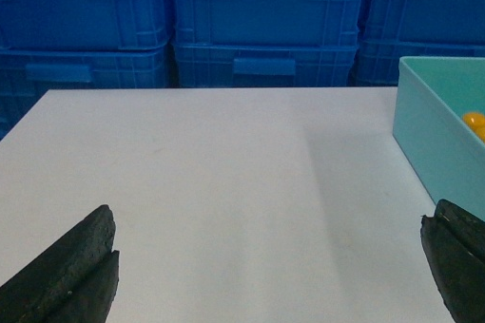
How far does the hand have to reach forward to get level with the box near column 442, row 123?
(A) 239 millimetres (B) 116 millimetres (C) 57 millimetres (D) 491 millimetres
A

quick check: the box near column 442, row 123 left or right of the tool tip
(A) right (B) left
A

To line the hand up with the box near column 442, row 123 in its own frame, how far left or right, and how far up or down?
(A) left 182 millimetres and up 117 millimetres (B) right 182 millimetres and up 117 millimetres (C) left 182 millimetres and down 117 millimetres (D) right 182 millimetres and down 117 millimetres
D

